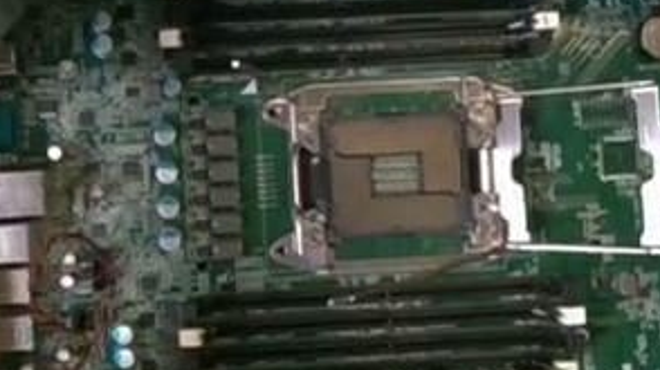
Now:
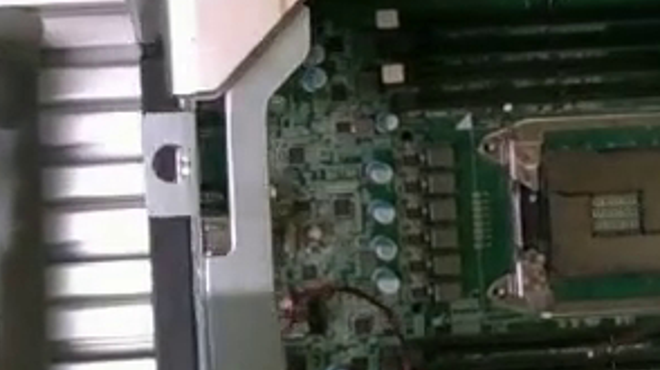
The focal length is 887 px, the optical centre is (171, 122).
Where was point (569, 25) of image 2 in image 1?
out of view
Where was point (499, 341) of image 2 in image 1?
[280, 298]
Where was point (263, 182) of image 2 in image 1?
out of view
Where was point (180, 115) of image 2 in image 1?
out of view
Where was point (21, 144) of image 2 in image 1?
out of view
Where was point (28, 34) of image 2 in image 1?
out of view
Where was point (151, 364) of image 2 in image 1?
out of view
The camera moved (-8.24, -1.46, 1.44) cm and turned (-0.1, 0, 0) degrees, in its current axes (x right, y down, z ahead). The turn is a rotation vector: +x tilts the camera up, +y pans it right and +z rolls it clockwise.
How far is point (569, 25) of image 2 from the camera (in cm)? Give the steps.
In image 1: out of view, so can't triangulate
Depth ~ 34.3 cm
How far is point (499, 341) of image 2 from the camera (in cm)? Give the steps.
In image 1: (280, 298)
Lens distortion: small
Corrected for the turn = (280, 298) rotated by (0.1, 0, 0) degrees = (280, 296)
Disparity in x = 280 - 499 = -219 px
Pixels from centre = 280 - 171 = 109 px
Depth = (focal length * move right - pixels from centre * move ahead) / disparity = (887 * (-8.24) - 109 * 1.44) / (-219) = (-7308.88 - 156.96) / (-219) = -7465.84 / (-219) = 34.1 cm
